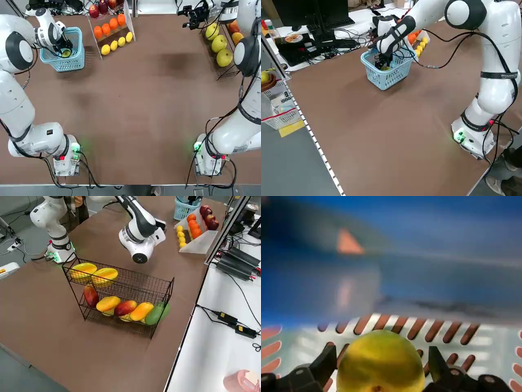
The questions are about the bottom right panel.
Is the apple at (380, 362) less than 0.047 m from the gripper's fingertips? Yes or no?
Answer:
Yes
